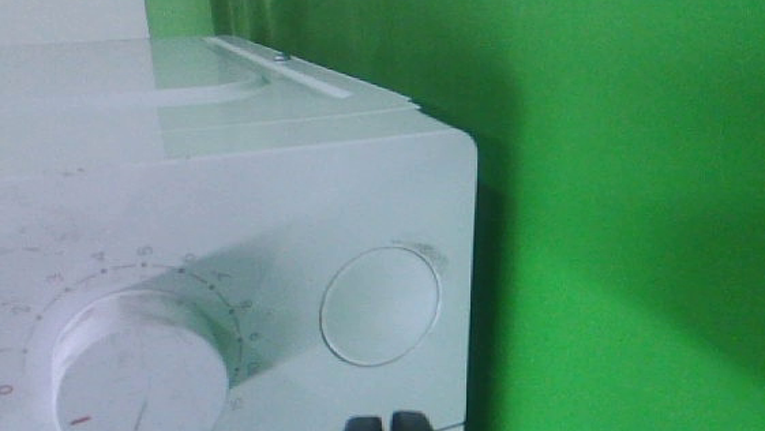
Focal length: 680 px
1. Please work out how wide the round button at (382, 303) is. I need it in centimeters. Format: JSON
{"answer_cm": 3.5}
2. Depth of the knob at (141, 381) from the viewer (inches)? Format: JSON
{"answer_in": 5.8}
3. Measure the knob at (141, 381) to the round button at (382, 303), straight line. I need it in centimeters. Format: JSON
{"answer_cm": 6.5}
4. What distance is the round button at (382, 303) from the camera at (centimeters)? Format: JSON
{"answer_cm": 18.3}
